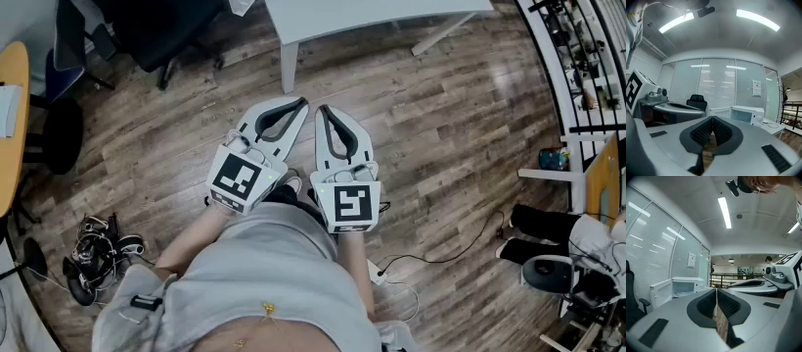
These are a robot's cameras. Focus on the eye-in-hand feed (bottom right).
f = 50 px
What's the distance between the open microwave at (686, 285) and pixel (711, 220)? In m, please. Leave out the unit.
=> 2.50
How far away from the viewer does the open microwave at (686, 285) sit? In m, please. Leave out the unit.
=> 0.78
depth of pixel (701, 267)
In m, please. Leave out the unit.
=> 2.18
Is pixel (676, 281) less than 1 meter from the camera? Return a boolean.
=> True
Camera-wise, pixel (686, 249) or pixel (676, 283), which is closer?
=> pixel (676, 283)
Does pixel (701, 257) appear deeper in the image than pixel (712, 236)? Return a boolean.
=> False
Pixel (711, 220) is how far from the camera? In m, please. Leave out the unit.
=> 1.83
